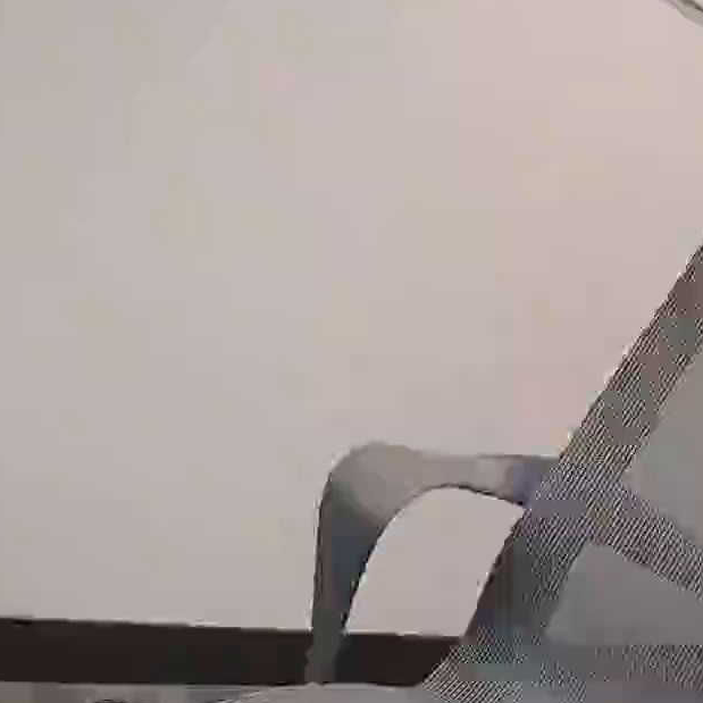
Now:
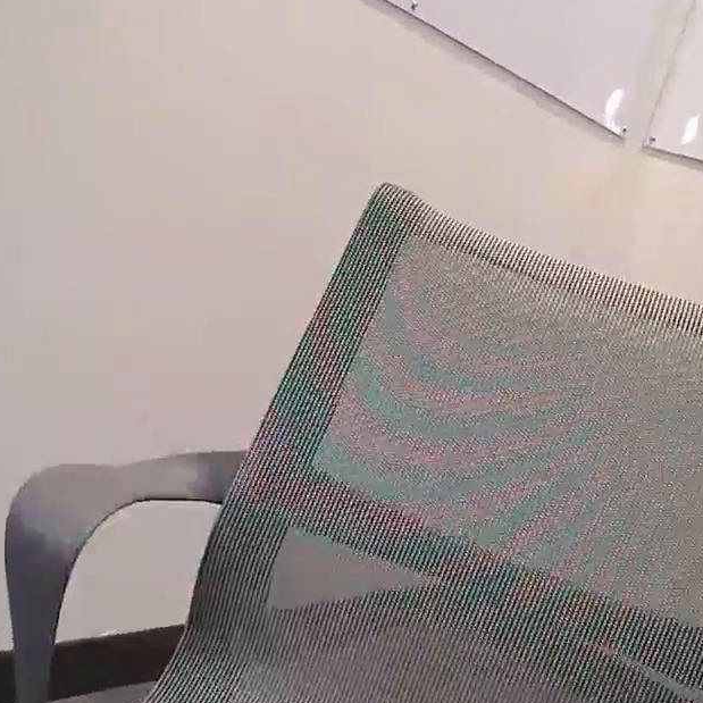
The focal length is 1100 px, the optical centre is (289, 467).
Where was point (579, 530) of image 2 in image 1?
out of view
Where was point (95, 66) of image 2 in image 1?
[454, 81]
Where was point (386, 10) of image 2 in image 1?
out of view
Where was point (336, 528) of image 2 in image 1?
[636, 548]
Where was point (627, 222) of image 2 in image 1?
out of view
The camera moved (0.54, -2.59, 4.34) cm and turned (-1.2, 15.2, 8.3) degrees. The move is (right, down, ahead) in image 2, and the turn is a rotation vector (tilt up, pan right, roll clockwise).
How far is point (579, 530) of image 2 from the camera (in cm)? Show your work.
Match in image 1: out of view, so can't triangulate
Estimated depth ≈ 87.7 cm
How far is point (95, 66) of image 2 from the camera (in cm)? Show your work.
Match in image 1: (454, 81)
Lens distortion: too large to triangulate
Estimated depth ≈ 141.1 cm
